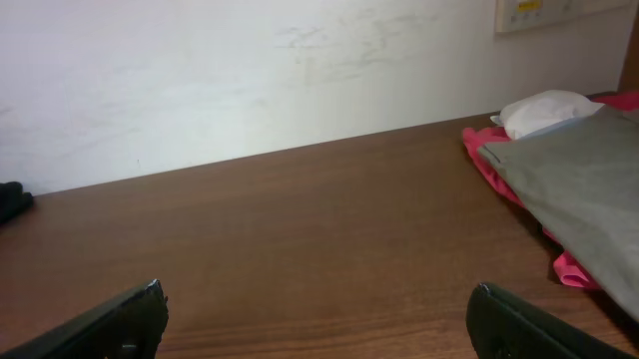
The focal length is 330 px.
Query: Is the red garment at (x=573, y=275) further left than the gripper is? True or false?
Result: false
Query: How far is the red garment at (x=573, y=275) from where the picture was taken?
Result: 269 mm
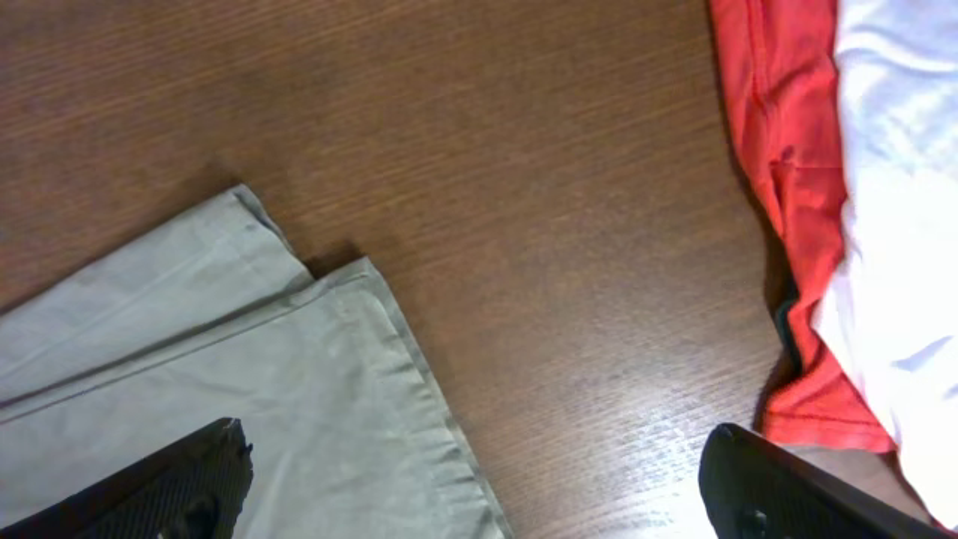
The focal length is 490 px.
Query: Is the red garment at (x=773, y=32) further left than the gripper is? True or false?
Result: false
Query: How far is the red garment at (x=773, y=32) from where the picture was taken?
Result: 220 mm
